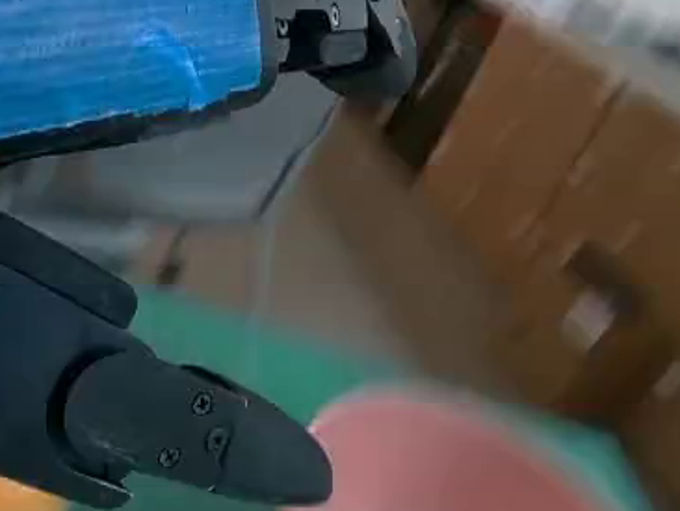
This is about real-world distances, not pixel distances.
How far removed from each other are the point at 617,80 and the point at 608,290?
2.077 feet

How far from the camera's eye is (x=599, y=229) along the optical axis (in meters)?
2.22

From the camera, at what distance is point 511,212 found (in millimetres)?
2536

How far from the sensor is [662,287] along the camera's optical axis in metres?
2.02

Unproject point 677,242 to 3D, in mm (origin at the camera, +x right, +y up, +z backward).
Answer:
(885, 36, -2003)

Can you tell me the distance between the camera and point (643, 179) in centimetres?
211.6

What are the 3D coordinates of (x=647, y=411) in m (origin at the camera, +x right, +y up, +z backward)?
(0.807, -0.411, -2.014)

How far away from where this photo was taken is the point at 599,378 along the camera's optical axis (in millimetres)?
2068

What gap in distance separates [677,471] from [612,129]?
38.17 inches

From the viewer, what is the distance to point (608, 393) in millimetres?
2090

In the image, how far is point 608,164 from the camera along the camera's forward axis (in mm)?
2228

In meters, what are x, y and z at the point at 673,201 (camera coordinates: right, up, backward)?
(0.889, 0.146, -2.030)

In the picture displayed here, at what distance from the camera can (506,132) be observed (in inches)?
103.17

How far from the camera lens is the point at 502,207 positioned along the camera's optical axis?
8.481 ft
